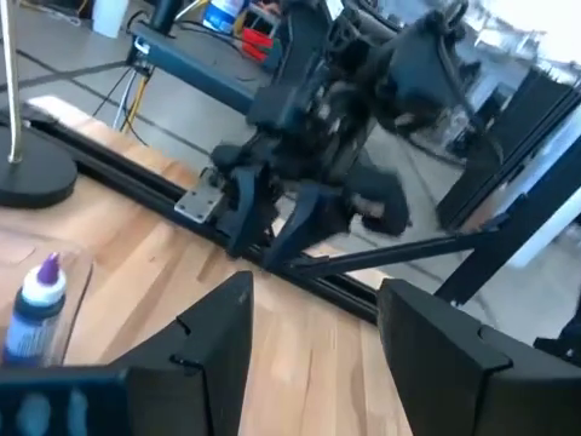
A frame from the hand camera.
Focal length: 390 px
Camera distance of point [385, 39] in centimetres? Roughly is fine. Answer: ~36 centimetres.
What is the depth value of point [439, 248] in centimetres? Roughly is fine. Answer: ~58 centimetres.
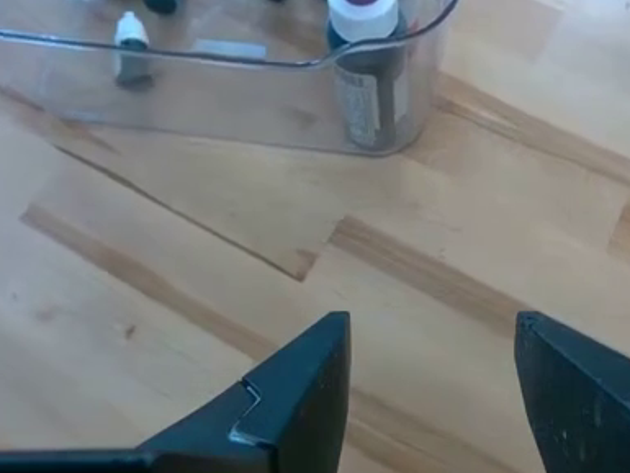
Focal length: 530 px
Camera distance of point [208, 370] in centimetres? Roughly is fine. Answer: ~27 centimetres.
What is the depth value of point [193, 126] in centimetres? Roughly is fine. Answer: ~32 centimetres.
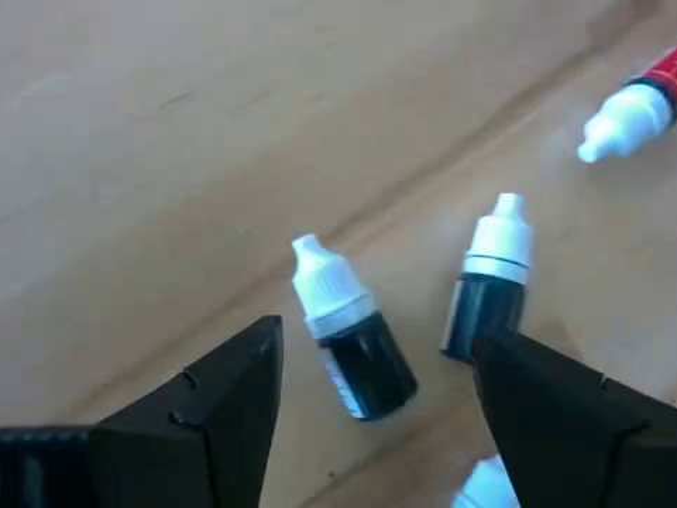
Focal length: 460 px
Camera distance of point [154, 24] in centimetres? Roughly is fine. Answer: ~12 centimetres.
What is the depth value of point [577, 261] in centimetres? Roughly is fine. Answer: ~14 centimetres.
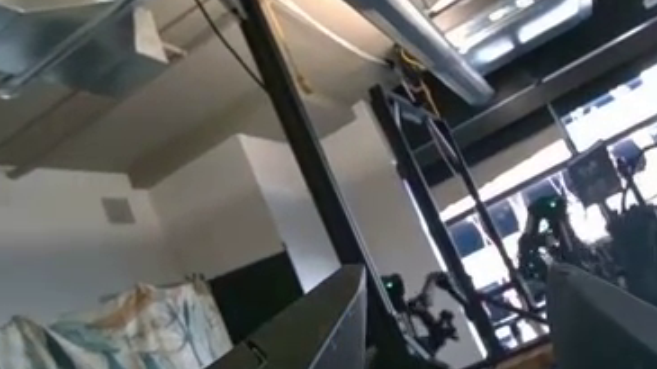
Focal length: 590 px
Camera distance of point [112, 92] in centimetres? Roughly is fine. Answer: ~296 centimetres.
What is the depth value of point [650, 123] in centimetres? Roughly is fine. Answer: ~379 centimetres.
